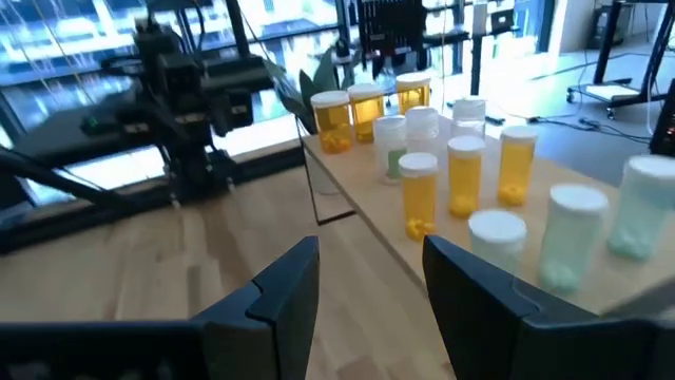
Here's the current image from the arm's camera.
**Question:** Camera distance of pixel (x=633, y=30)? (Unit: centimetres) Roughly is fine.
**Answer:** 386 centimetres.

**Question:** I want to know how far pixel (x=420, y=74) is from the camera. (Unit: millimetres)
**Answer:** 438 millimetres.

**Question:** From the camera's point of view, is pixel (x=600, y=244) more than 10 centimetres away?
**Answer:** Yes.

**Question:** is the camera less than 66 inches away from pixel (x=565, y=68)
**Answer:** No.

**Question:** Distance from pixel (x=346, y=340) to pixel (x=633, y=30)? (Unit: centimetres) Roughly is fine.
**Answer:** 520 centimetres.

